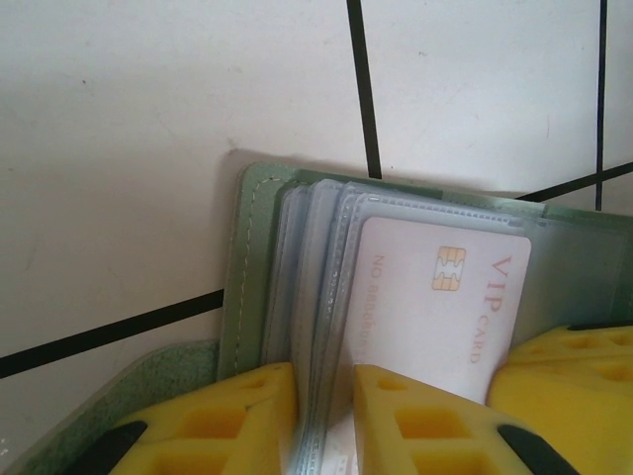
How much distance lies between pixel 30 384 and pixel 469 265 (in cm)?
10.1

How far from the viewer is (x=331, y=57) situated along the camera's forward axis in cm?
9.1

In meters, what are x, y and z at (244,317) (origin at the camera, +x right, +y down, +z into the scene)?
(-0.015, 0.017, 0.086)

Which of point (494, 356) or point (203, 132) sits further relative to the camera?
point (494, 356)

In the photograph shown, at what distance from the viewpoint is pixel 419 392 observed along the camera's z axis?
74 millimetres

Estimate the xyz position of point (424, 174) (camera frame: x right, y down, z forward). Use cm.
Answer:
(3.1, -1.8, 10.9)

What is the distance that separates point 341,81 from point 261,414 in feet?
0.243

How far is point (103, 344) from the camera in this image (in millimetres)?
79

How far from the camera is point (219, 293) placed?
0.289 ft

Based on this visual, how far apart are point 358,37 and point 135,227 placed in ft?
0.220

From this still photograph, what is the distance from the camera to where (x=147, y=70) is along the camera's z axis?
2.94 inches

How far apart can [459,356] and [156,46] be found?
10.3 cm

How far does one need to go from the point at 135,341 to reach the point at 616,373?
0.119m

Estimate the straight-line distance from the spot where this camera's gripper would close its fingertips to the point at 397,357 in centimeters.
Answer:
2.0

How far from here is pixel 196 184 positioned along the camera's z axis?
0.269 ft

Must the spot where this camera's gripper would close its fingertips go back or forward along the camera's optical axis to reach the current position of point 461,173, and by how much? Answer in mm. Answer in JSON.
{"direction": "forward", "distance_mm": 21}

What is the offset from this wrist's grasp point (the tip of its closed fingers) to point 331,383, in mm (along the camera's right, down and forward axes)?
(3, -1, -3)

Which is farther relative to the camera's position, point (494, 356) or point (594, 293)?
point (594, 293)

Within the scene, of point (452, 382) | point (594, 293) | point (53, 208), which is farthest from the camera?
point (594, 293)

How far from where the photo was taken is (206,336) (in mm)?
88

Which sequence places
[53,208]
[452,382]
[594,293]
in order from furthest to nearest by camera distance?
1. [594,293]
2. [452,382]
3. [53,208]

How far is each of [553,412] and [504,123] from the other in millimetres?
82

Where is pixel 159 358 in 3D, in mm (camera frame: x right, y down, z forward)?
(-33, 25, 83)

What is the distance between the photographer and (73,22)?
6.8 centimetres

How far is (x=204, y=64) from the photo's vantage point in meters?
0.079

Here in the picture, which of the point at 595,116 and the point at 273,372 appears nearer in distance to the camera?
the point at 273,372

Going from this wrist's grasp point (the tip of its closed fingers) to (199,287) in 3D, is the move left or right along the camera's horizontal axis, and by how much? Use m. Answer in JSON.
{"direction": "left", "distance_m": 0.027}
